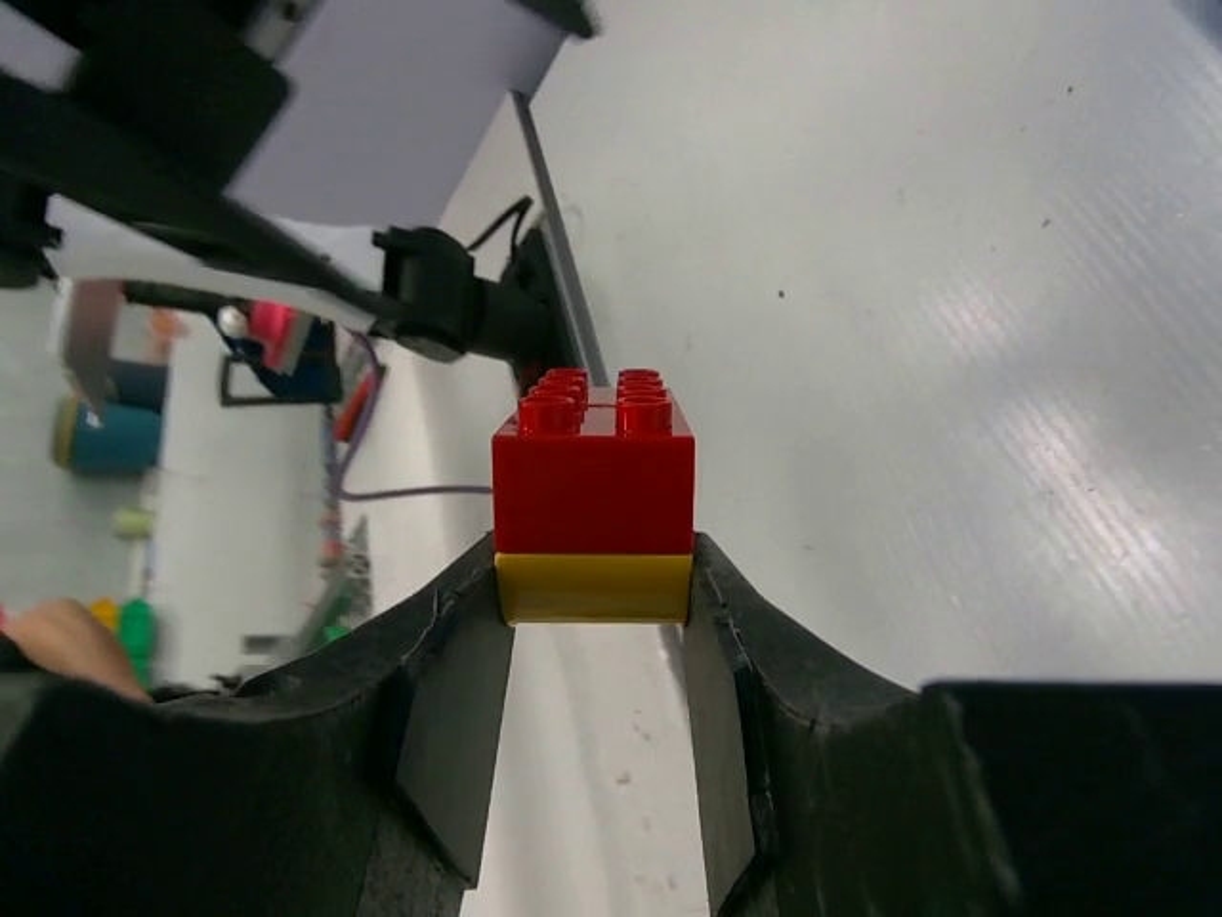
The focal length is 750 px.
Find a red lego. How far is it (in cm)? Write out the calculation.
Pixel: (592, 463)
Edges: (493, 461), (694, 461)
Apparent span = 694 - 493 = 201 px
Actual span ~ 3.1 cm
Depth = focal length * actual span / apparent span = 750 * 3.1 / 201 = 11.6 cm
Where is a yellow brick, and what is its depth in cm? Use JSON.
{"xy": [545, 587], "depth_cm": 12.4}
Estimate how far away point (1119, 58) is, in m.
0.285
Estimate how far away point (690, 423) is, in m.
0.469
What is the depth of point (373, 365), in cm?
101.8
